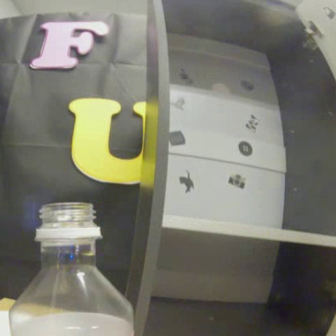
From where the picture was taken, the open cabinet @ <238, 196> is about 66.7 cm away.
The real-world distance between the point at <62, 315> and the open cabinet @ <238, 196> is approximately 62.1 cm.
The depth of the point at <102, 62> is 97.5 cm.
